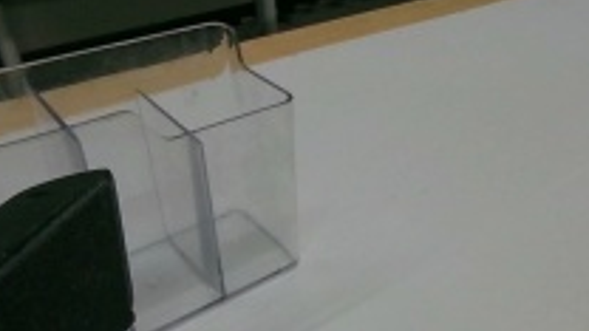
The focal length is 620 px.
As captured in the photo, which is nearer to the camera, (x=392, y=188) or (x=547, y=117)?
(x=392, y=188)

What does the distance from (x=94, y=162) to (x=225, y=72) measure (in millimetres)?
90

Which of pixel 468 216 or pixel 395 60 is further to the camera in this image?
pixel 395 60

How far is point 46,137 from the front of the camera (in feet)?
0.687

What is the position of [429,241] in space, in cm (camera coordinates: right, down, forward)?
(6.9, 3.9, 30.7)

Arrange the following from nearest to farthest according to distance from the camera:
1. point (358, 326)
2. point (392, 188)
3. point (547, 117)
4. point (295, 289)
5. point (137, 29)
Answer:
point (358, 326) → point (295, 289) → point (392, 188) → point (547, 117) → point (137, 29)

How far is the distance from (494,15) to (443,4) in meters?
0.102

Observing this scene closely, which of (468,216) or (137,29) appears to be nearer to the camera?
(468,216)

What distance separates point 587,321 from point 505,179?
11.7 cm

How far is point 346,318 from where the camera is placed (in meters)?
0.265

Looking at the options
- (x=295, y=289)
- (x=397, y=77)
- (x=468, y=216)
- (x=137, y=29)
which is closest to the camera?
(x=295, y=289)

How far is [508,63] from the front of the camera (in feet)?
1.642

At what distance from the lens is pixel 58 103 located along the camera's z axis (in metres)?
0.262

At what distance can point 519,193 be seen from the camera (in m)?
0.338

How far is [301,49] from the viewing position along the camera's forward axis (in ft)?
1.920

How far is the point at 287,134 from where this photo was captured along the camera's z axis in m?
0.256

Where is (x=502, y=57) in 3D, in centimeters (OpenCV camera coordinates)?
(17.6, -9.1, 50.9)

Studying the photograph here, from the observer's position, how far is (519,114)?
1.382 feet

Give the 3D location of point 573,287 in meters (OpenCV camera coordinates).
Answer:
(0.131, 0.057, 0.271)

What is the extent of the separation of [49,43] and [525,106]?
61.66 inches

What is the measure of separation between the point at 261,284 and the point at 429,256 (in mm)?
83

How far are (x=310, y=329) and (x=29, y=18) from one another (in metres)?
1.636

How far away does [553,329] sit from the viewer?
0.249 meters
